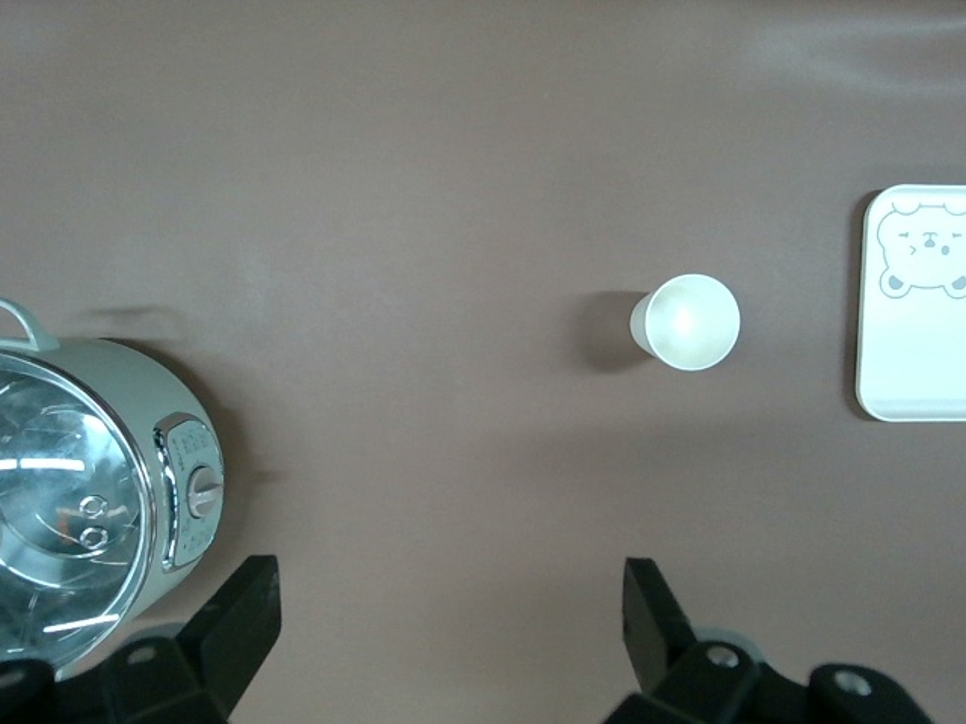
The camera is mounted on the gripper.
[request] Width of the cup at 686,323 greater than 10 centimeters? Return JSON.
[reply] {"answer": false}
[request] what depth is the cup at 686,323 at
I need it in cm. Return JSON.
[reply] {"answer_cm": 51.5}
